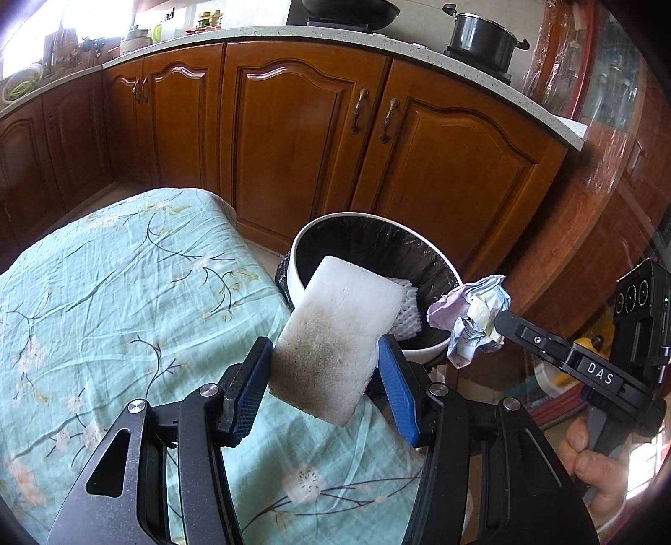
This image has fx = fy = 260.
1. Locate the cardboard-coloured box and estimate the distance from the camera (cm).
I can't find the cardboard-coloured box in this picture.
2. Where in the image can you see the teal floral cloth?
105,315
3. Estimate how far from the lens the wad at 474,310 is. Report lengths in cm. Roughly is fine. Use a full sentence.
The distance from the camera to the wad at 474,310 is 17cm.
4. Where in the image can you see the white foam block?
335,335
